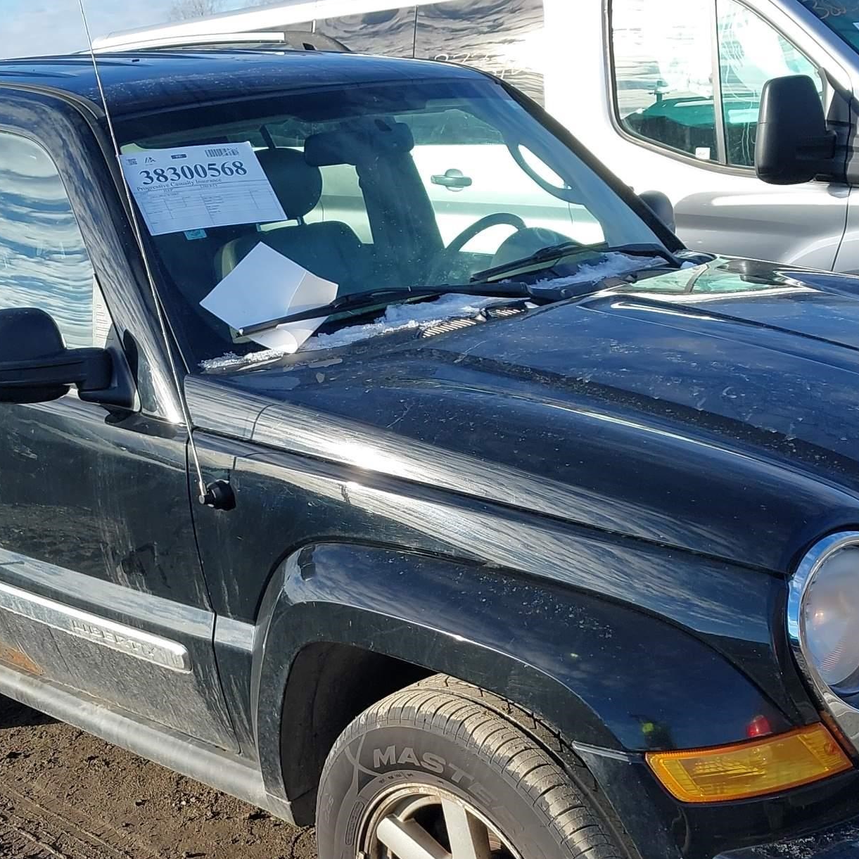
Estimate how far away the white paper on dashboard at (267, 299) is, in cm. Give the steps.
Endpoints: (227, 273), (319, 326)
Actual size ≈ 23.8 cm
Apparent size = √((319 - 227)² + (326 - 273)²) = 106 px
Focal length ≈ 1450 px
Distance from the camera = focal length · actual size / apparent size = 1450 · 23.8 / 106 = 325.6 cm
